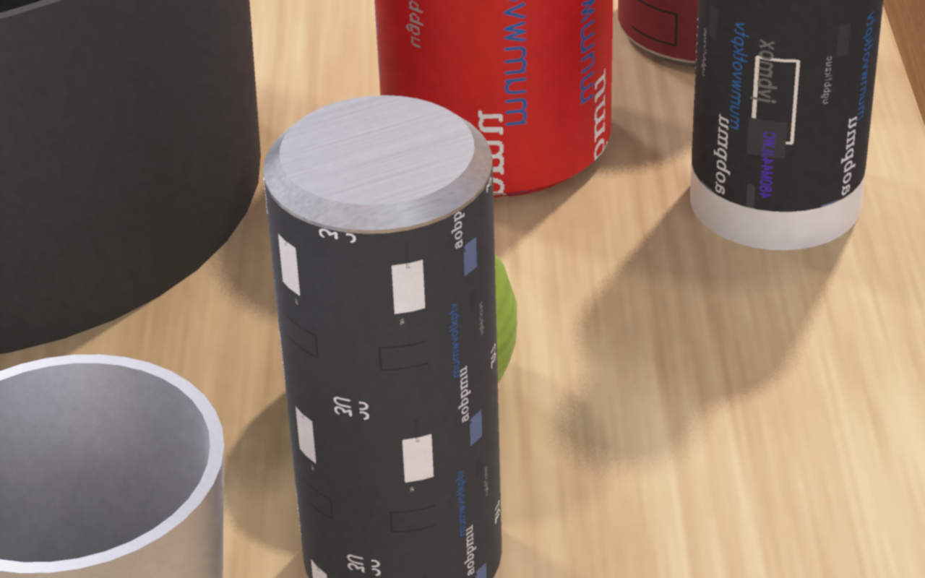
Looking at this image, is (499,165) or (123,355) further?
(499,165)

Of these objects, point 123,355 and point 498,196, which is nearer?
point 123,355

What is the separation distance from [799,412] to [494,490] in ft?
0.38

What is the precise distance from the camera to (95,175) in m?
0.63

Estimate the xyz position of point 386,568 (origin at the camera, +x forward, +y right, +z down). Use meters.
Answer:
(0.539, -0.019, 0.070)

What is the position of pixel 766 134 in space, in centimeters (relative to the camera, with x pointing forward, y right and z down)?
(65.5, 9.3, -4.7)

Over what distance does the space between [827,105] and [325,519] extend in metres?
0.21

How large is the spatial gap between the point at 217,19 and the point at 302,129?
16.0 cm

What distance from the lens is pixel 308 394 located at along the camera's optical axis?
1.687 feet

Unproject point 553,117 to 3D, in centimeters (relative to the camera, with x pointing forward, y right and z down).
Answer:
(68.7, 2.9, -5.5)

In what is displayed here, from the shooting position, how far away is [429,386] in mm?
505

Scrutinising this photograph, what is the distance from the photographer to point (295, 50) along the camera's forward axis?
0.79 m

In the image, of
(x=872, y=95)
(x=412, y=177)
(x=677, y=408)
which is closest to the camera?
(x=412, y=177)

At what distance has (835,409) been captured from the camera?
2.031 feet

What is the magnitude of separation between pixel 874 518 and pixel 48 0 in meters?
0.27

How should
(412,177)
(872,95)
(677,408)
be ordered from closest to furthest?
(412,177) → (677,408) → (872,95)

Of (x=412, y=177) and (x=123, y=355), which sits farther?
(x=123, y=355)

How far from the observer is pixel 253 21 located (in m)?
0.80

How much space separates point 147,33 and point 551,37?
12.9 cm

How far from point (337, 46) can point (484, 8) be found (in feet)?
0.46

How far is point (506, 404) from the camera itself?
62.5 centimetres

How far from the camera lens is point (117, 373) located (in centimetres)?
48.6

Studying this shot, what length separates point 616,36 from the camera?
786mm
